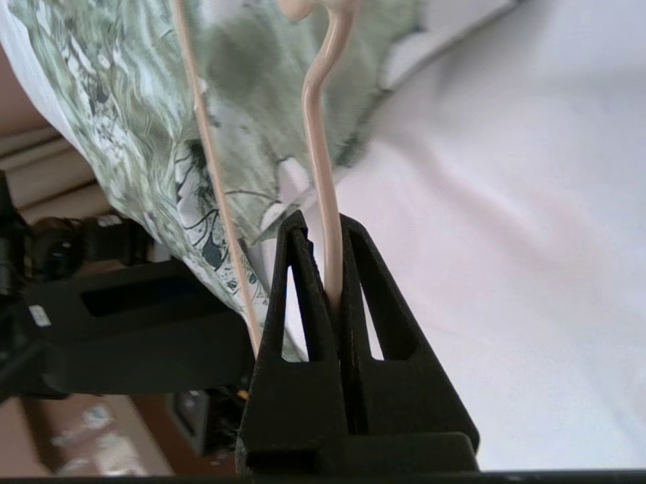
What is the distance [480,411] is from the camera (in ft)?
0.680

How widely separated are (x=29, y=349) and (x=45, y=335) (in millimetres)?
19

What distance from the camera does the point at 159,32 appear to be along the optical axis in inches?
9.67

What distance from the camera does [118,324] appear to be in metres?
0.460

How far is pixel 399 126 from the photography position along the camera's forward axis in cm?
15.7

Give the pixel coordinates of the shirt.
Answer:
(140, 127)

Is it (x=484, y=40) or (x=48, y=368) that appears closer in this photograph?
(x=484, y=40)

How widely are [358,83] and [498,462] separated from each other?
0.192 metres

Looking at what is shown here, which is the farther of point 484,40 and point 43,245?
point 43,245

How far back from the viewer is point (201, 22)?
0.201 m

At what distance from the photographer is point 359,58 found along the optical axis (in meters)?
0.153

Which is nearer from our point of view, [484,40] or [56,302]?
[484,40]

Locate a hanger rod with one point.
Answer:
[324, 201]

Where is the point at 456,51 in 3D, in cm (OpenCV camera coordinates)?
(4.0, -5.8, 13.3)

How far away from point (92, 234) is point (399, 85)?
2.391ft

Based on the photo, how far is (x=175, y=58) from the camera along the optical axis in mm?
247

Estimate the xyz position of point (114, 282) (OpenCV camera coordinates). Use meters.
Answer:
(-0.270, 0.052, 0.538)

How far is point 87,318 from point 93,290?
2.43 inches

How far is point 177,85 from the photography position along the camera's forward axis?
0.269 metres
